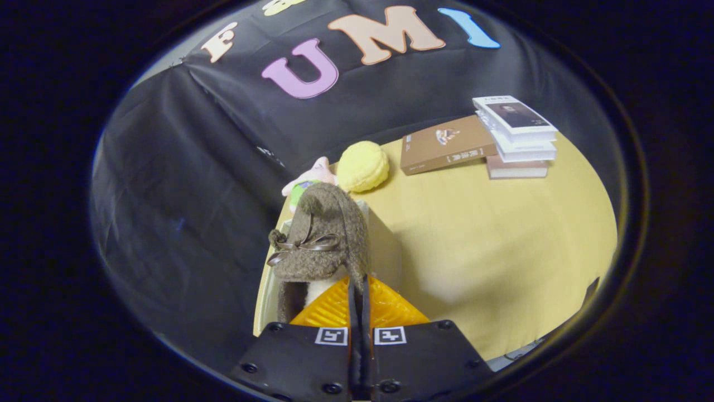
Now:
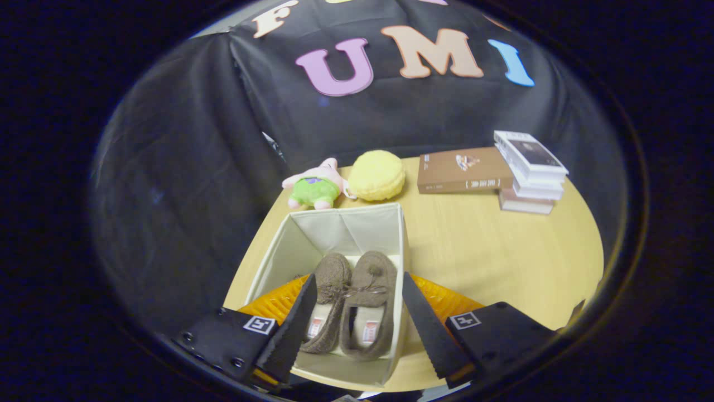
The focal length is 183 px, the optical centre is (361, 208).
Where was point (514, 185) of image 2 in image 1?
[499, 151]
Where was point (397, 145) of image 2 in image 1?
[386, 129]
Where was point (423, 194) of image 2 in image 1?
[409, 176]
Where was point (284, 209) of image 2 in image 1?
[288, 215]
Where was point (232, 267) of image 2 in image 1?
[258, 272]
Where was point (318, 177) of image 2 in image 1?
[309, 180]
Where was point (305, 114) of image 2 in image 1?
[288, 121]
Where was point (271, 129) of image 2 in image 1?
[262, 142]
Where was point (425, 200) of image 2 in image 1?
[412, 181]
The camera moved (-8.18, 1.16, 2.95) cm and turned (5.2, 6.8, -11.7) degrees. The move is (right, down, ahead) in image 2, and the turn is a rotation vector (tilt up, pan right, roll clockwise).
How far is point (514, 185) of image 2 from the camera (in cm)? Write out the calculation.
In image 1: (499, 151)
Lens distortion: too large to triangulate
Depth by eye ≈ 35.6 cm
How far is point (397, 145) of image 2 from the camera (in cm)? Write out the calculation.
In image 1: (386, 129)
Lens distortion: too large to triangulate
Depth by eye ≈ 75.2 cm
